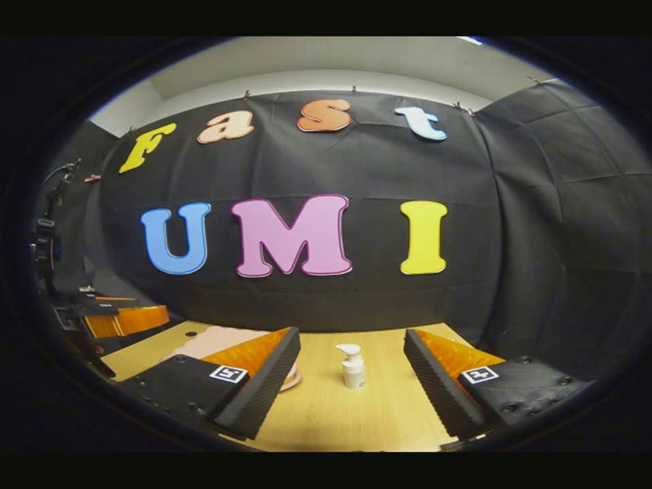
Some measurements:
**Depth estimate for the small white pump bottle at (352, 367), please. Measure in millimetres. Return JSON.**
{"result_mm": 373}

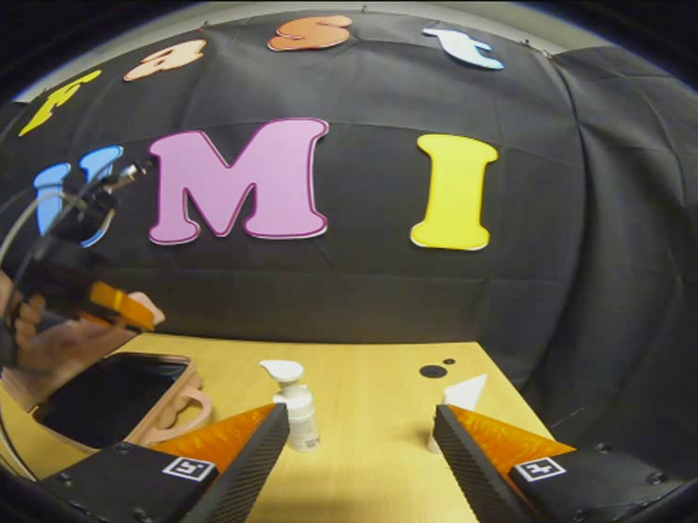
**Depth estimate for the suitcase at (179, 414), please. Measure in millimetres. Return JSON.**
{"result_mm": 352}

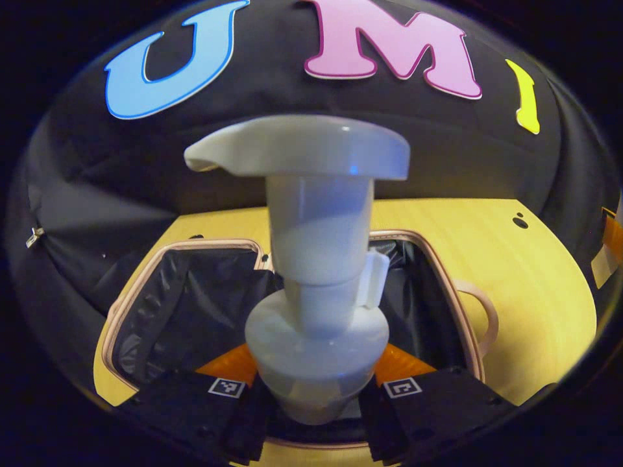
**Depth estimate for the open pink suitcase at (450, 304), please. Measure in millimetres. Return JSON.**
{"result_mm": 186}

